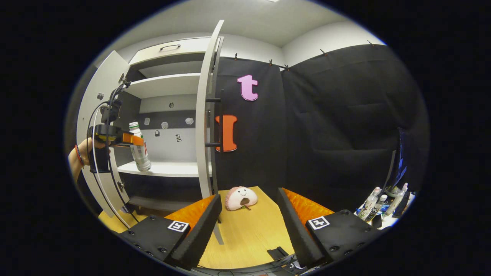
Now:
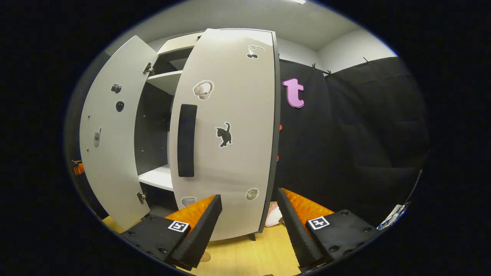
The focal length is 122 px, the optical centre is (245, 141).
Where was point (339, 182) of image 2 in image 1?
[300, 166]
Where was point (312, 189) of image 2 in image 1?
[274, 174]
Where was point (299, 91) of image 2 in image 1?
[253, 86]
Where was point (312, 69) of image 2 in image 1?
[269, 64]
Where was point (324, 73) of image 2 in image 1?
[281, 68]
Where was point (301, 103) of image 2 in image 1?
[255, 96]
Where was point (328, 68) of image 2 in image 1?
[288, 62]
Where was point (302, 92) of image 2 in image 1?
[256, 86]
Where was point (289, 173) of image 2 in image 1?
[247, 160]
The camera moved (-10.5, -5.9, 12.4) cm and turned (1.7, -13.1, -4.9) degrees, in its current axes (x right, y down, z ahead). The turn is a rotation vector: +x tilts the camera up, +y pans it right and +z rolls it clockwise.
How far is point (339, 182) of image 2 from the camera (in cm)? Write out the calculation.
Match in image 1: (300, 166)
Lens distortion: too large to triangulate
Depth ~ 79.0 cm
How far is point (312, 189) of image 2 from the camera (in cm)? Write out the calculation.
Match in image 1: (274, 174)
Lens distortion: too large to triangulate
Depth ~ 91.9 cm
